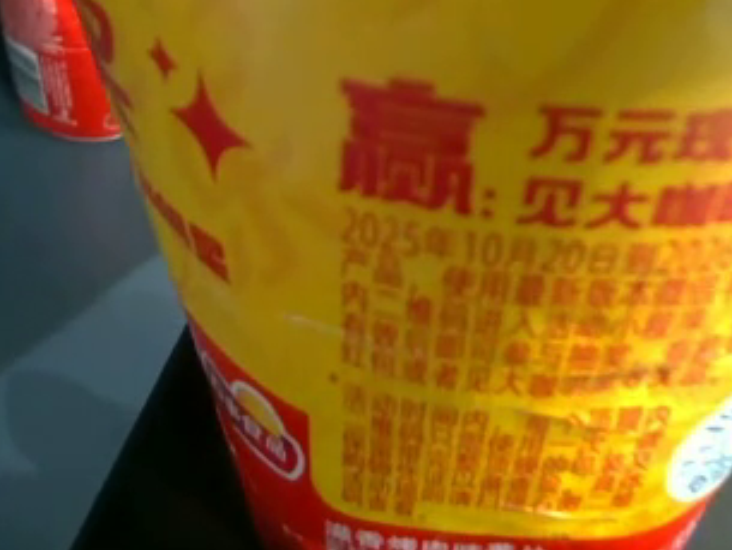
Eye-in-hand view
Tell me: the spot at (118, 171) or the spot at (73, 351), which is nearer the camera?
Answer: The spot at (73, 351) is closer.
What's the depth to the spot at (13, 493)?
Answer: Close to 9.4 inches.
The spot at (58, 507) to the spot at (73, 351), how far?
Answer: Roughly 2.2 inches in a straight line.
